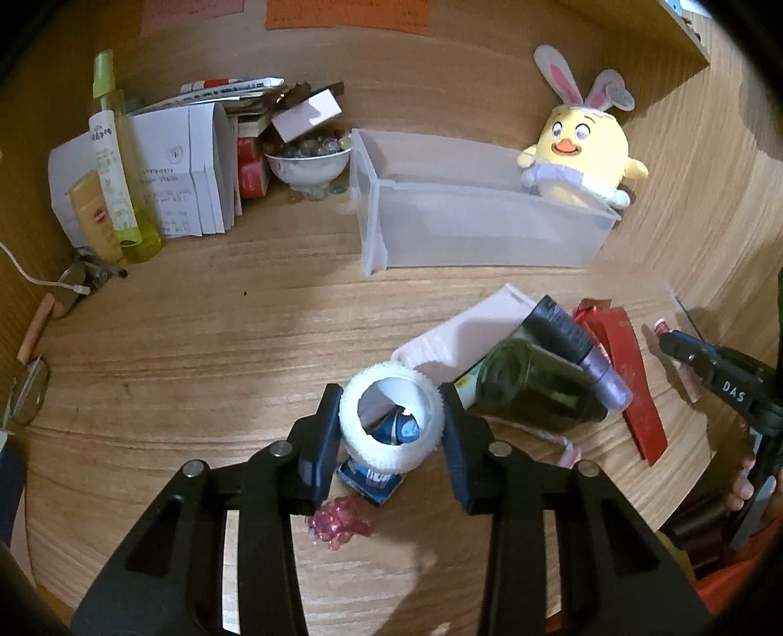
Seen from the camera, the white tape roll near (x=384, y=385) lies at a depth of 108 mm.
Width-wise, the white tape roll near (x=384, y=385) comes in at 36 mm.
